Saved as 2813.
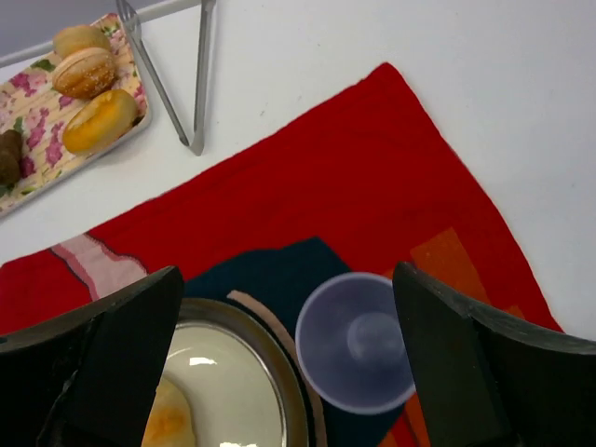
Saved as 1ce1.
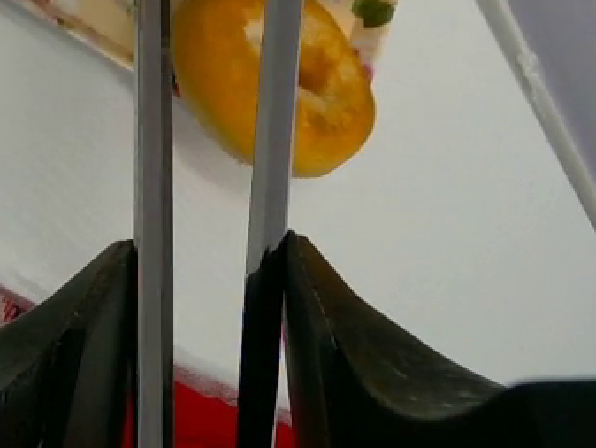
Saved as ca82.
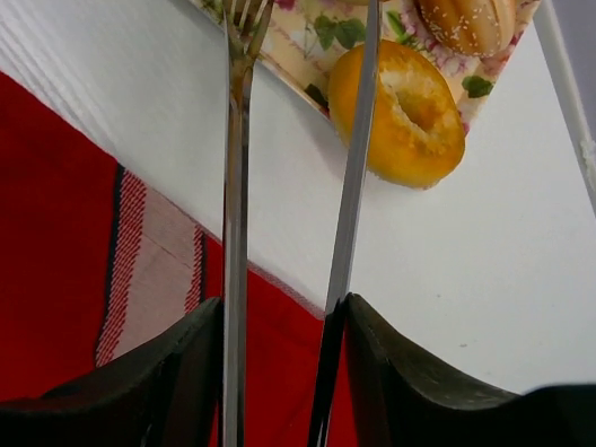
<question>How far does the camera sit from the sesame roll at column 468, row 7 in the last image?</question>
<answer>about 264 mm</answer>
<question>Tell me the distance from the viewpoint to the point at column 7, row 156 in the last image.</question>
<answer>about 198 mm</answer>
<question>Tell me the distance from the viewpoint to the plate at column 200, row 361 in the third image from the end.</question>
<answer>about 335 mm</answer>
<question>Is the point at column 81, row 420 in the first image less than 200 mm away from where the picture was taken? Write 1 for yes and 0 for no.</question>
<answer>1</answer>
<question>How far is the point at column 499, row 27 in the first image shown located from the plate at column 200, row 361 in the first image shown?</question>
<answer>about 430 mm</answer>
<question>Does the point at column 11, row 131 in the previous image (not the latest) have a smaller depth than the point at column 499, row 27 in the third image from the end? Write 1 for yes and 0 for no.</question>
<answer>1</answer>
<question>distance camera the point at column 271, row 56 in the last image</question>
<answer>about 258 mm</answer>
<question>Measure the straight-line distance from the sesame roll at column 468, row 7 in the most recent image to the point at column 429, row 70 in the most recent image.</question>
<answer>about 41 mm</answer>
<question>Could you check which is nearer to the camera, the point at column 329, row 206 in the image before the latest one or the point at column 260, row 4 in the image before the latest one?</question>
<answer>the point at column 260, row 4 in the image before the latest one</answer>
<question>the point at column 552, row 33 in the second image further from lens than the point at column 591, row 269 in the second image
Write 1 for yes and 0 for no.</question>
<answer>0</answer>
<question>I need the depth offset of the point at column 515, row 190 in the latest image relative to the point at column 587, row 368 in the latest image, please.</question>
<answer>about -83 mm</answer>
